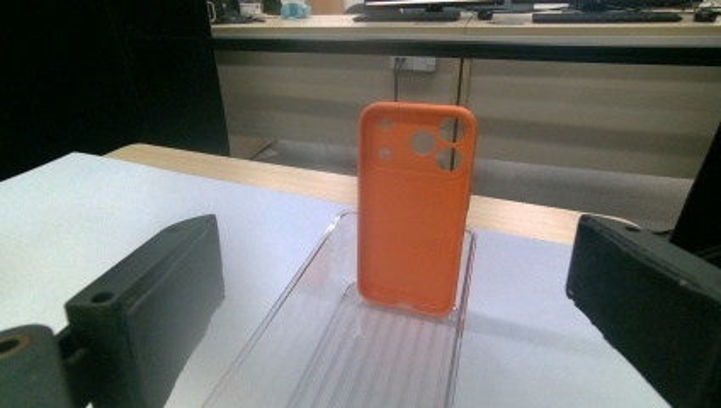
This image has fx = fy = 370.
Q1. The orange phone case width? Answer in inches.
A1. roughly 3 inches

